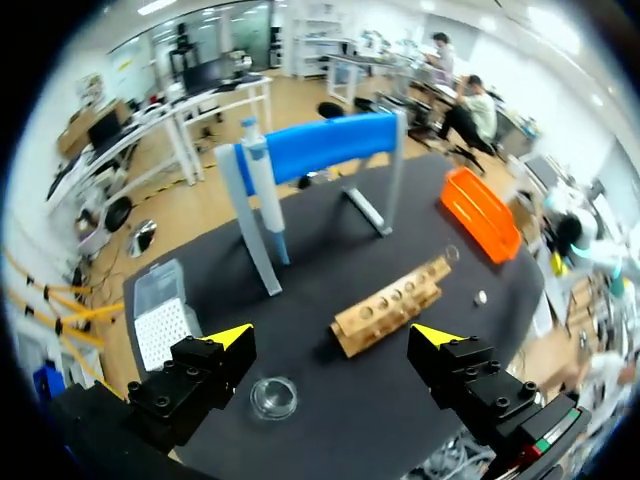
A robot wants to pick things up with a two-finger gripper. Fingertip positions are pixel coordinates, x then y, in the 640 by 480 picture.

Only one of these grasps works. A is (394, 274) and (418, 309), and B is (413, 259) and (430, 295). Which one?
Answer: A

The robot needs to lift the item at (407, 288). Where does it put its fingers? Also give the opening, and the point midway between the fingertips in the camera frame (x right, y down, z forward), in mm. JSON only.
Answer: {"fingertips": [[384, 283], [414, 319]], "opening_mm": 85, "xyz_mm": [123, 90, 355]}

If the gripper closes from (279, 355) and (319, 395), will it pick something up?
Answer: No

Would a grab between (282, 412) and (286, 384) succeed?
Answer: No

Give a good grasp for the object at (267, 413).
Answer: [[254, 377], [298, 413]]

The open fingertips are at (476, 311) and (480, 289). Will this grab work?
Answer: Yes

